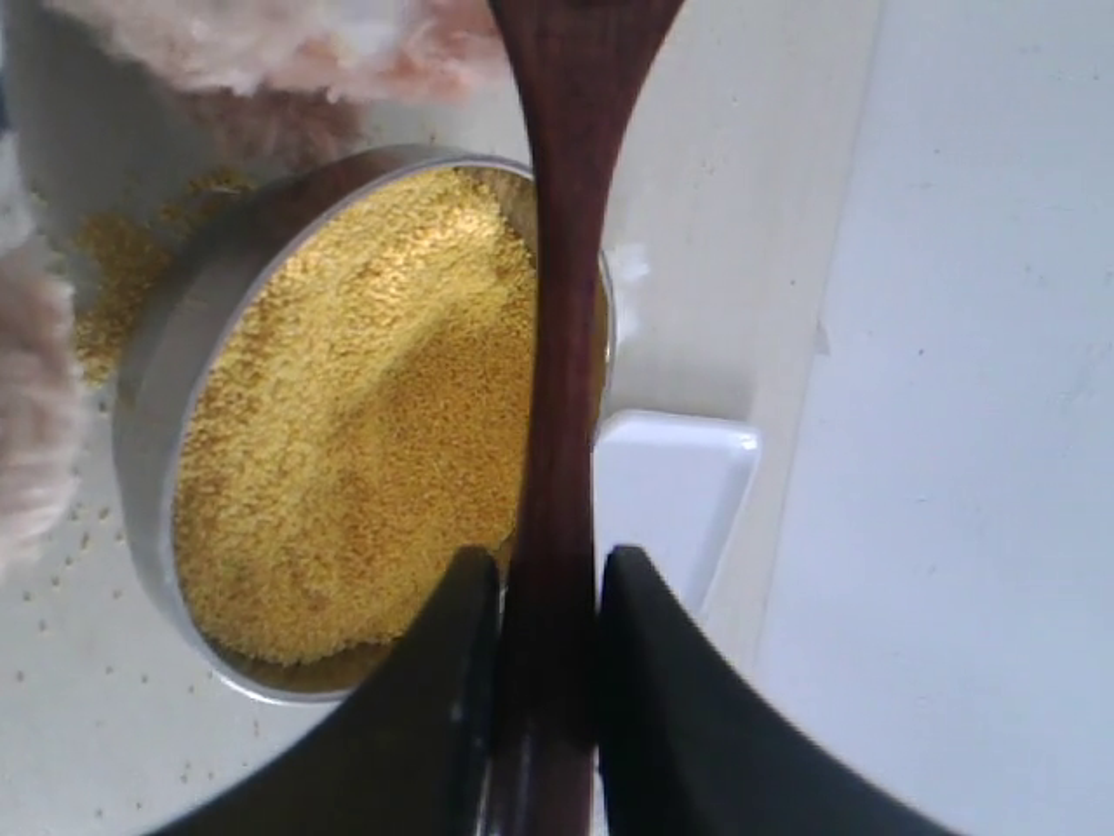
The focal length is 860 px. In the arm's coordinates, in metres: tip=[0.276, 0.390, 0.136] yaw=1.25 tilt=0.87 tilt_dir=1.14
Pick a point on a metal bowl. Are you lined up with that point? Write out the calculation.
Metal bowl: pixel (148, 401)
Spot straight below the gripper: (140, 372)
Gap right in the picture ≈ -0.009 m
Gap up in the picture ≈ 0.004 m
Picture right, in the arm's axes = (cos(yaw), sin(yaw)) = (cos(1.25), sin(1.25)) = (0.315, 0.949)
Picture up, in the arm's axes = (-sin(yaw), cos(yaw)) = (-0.949, 0.315)
Move = gap right * picture right + gap up * picture up = -0.009 * (0.315, 0.949) + 0.004 * (-0.949, 0.315) = (-0.007, -0.007) m
New position = tip + move = (0.276, 0.390) + (-0.007, -0.007) = (0.269, 0.383) m
Distance to move = sqrt((-0.007)^2 + (-0.007)^2) = 0.010 m
Lined up (within 0.02 m)? 0.010 < 0.02, so yes
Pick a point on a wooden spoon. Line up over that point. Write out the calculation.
Wooden spoon: pixel (561, 347)
Spot straight below the gripper: (140, 372)
Gap right in the picture ≈ 0.000 m
Gap up in the picture ≈ 0.040 m
Picture right, in the arm's axes = (cos(yaw), sin(yaw)) = (cos(1.25), sin(1.25)) = (0.315, 0.949)
Picture up, in the arm's axes = (-sin(yaw), cos(yaw)) = (-0.949, 0.315)
Move = gap right * picture right + gap up * picture up = 0.000 * (0.315, 0.949) + 0.040 * (-0.949, 0.315) = (-0.038, 0.013) m
New position = tip + move = (0.276, 0.390) + (-0.038, 0.013) = (0.238, 0.403) m
Distance to move = sqrt((-0.038)^2 + 0.013^2) = 0.040 m
Lined up already (within 0.02 m)? 0.040 >= 0.02, so no
